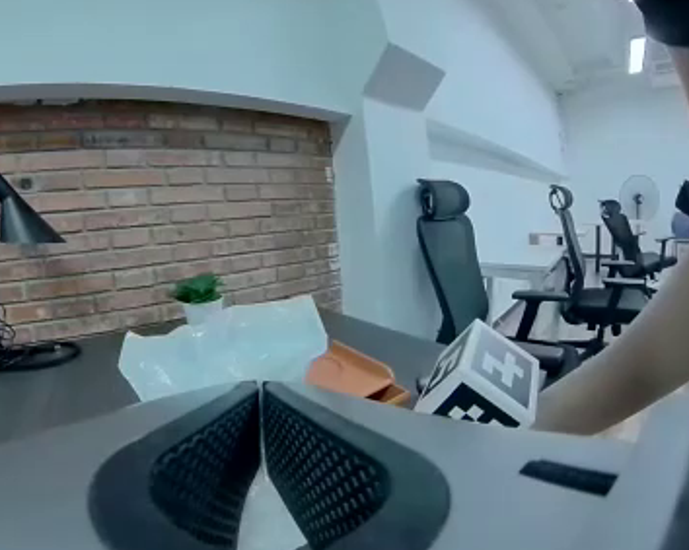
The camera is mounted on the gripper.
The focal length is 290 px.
1. How far away does the point at column 316, row 137 sit from the point where this was shot?
Approximately 111.5 cm.
2. please estimate depth for the point at column 129, row 111
Approximately 62.3 cm.
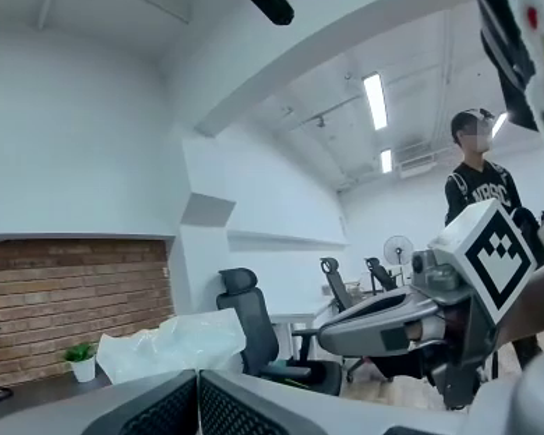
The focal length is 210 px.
3. How far away does the point at column 105, row 310 sit from the point where this was shot?
Approximately 79.0 cm.
4. please estimate depth for the point at column 184, row 272
Approximately 115.7 cm.
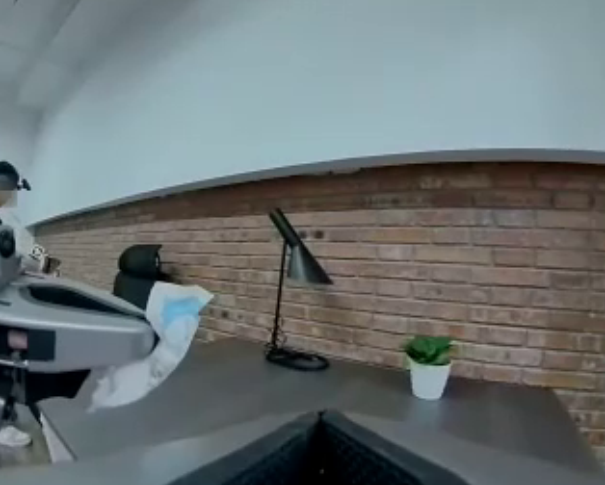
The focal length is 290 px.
5. How far away does the point at column 216, row 0 sit from the point where this was shot?
Approximately 144.0 cm.
6. please estimate depth for the point at column 567, row 237
Approximately 68.3 cm.
